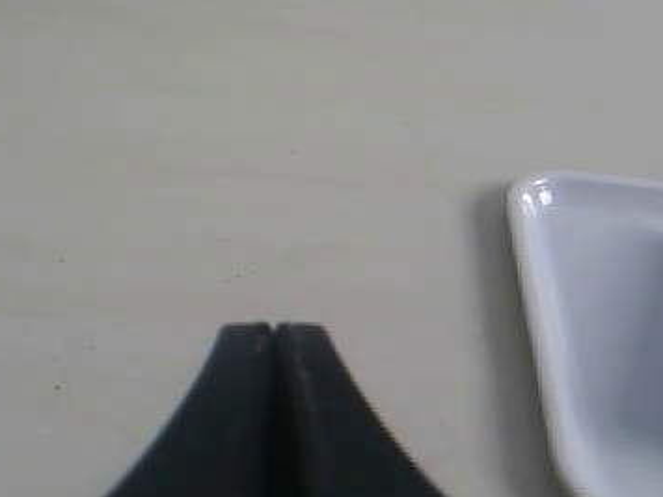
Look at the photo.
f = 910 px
Prompt: i need the depth for the spot at (19, 75)
Response: 481 millimeters.

Prompt: Guess how far the spot at (483, 326) is from the lens.
Response: 379 millimeters.

Prompt: Check whether the distance from the camera to the spot at (310, 229) is below 1000 millimeters.
Response: Yep.

Prompt: Estimate, in the real 3D scene, the distance from the spot at (13, 349) to the spot at (310, 229).
Response: 137 millimeters.

